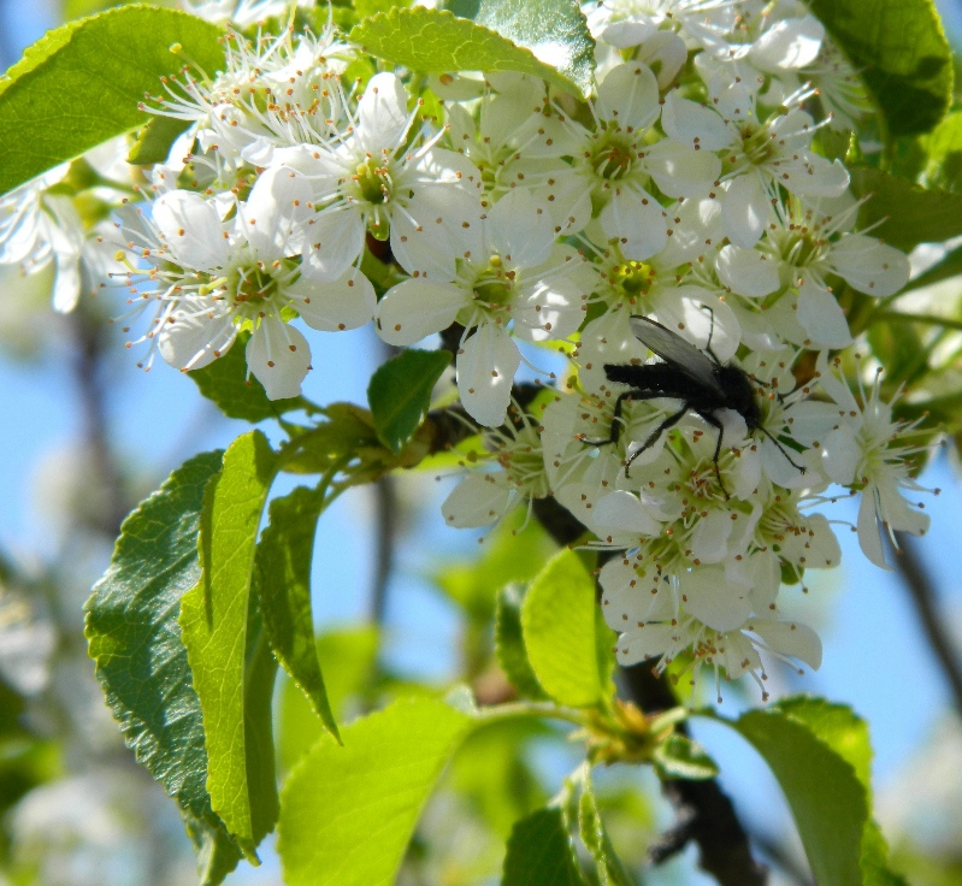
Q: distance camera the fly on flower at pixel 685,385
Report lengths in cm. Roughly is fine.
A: 11 cm
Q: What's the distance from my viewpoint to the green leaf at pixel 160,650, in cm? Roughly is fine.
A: 11 cm
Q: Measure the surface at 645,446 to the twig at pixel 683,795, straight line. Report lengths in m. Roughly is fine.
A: 0.04 m
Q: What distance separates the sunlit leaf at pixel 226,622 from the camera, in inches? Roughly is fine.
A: 4 in
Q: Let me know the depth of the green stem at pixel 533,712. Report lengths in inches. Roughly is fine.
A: 5 in
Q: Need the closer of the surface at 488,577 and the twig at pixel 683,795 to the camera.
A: the twig at pixel 683,795
